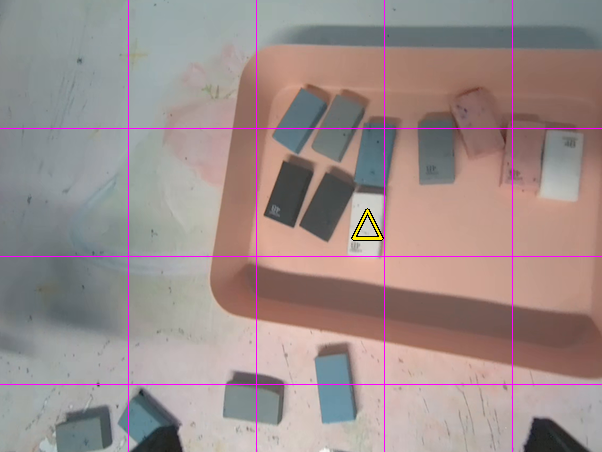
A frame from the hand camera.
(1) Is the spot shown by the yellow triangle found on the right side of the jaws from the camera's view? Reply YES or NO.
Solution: YES.
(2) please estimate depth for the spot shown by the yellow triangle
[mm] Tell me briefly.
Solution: Depth: 273 mm.
